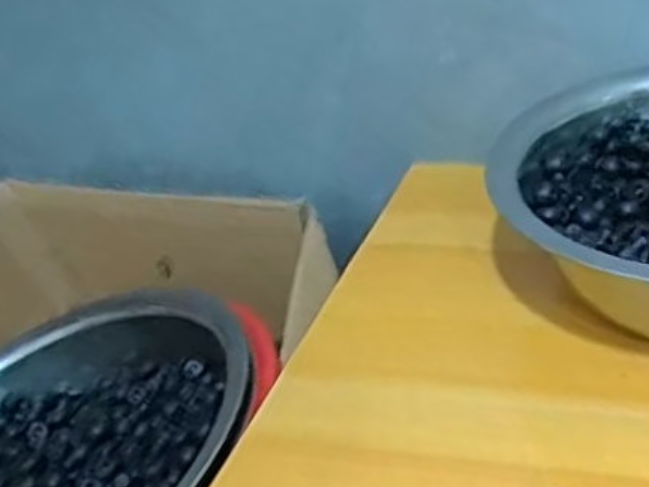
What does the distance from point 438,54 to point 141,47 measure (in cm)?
34.1

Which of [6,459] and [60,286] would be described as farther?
[60,286]

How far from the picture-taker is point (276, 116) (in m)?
0.889

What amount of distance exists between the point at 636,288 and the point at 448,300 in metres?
0.138

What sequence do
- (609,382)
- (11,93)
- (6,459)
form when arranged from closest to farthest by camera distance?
(609,382), (6,459), (11,93)

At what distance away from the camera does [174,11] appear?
2.906ft

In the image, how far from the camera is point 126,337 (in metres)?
0.788

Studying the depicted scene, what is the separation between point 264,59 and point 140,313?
0.271 m

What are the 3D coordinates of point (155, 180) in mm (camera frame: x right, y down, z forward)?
(-170, -66, 958)

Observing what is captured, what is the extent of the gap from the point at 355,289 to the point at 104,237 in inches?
11.80

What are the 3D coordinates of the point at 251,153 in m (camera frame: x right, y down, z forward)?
(-0.071, -0.092, 0.923)

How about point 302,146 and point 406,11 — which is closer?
point 406,11

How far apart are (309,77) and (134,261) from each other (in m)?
0.234

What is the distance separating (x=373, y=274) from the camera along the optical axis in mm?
650

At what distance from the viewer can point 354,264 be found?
672 mm

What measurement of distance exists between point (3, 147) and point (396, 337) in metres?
0.610

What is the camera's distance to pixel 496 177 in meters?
0.553

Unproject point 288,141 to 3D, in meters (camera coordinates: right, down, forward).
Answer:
(-0.032, -0.101, 0.889)

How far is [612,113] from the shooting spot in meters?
0.646

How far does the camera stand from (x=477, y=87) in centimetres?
72.6

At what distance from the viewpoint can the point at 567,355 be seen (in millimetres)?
547

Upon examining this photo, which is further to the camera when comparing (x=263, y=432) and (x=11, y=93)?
(x=11, y=93)

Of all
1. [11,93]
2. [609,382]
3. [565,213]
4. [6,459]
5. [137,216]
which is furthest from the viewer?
[11,93]
